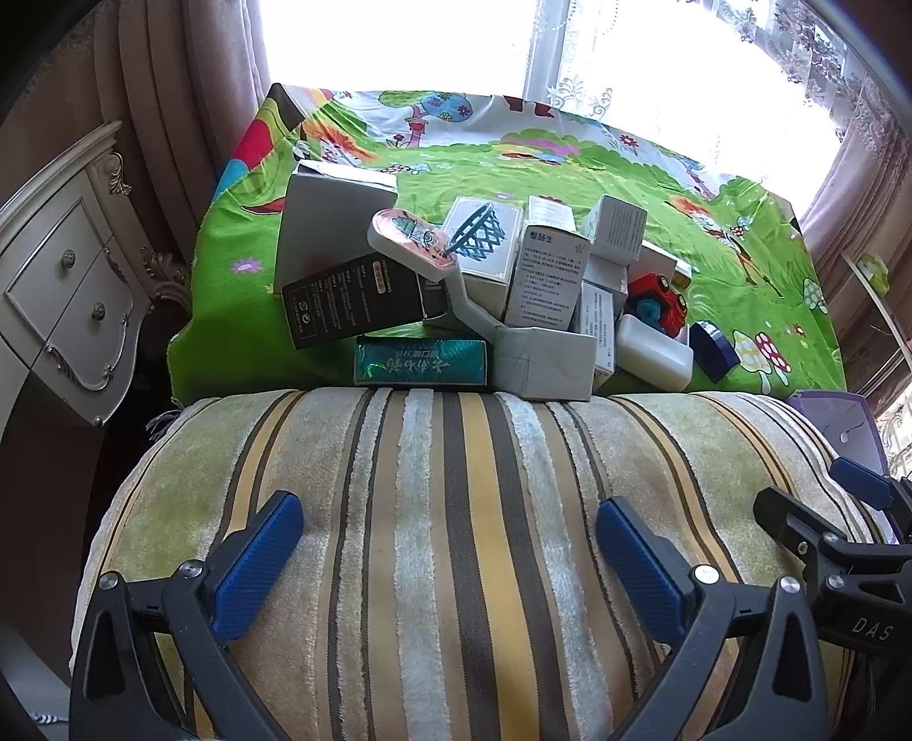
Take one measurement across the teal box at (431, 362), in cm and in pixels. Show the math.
True size ≈ 7.0 cm
Opposite edges: (355, 360), (486, 364)
Apparent size = sqrt((486 - 355)^2 + (364 - 360)^2) = 131 px
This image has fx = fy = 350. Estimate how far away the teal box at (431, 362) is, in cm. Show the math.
Distance = focal length * true size / apparent size = 350 * 7.0 / 131 = 18.7 cm
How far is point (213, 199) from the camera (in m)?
0.225
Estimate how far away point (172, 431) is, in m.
0.137
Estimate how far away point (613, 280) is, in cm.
22.9
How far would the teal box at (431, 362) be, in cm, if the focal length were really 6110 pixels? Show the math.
Distance = focal length * true size / apparent size = 6110 * 7.0 / 131 = 326.5 cm
